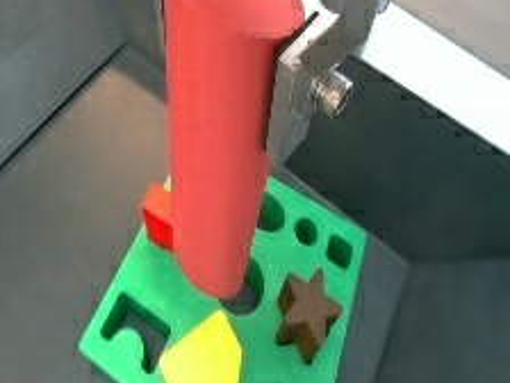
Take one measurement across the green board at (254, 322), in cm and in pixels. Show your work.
Actual span ≈ 22.5 cm
Edges: (129, 255), (335, 366)
Span in the image = sqrt((335 - 129)^2 + (366 - 255)^2) = 234 px
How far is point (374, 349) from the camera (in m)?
0.397
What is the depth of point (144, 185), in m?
0.479
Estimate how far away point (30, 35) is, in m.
0.510
